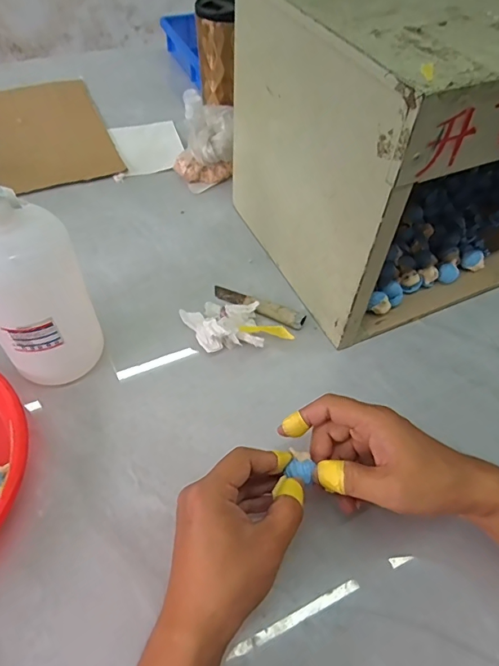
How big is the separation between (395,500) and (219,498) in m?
0.126

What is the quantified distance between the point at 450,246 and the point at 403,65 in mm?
308

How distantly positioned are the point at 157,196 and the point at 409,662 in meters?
0.607

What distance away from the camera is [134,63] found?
0.943 m

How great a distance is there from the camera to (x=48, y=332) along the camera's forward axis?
0.399 metres

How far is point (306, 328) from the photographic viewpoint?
0.528 metres

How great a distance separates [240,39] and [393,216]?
274mm

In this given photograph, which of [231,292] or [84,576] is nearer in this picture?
[84,576]

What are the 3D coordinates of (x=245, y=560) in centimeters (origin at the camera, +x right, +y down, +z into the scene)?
(-0.2, 15.0, 29.8)

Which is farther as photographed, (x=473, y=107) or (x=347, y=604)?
(x=347, y=604)

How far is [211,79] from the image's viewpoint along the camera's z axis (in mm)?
679

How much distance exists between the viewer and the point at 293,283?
56.2 centimetres

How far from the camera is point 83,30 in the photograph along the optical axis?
5.802 ft

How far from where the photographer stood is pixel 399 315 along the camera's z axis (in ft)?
1.730

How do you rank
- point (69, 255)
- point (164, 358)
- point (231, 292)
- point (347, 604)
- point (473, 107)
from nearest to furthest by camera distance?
point (473, 107) → point (347, 604) → point (69, 255) → point (164, 358) → point (231, 292)

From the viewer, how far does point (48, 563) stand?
368mm

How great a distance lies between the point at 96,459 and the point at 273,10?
0.440 m

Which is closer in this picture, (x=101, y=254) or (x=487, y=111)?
(x=487, y=111)

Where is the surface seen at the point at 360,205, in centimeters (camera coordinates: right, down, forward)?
(9.5, -10.9, 38.8)

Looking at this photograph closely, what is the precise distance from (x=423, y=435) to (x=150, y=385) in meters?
0.268

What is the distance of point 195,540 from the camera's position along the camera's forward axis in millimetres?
302

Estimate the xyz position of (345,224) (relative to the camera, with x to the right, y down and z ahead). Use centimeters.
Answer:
(8.9, -10.0, 41.9)

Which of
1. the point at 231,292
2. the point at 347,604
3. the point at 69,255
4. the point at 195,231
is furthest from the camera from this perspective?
the point at 195,231
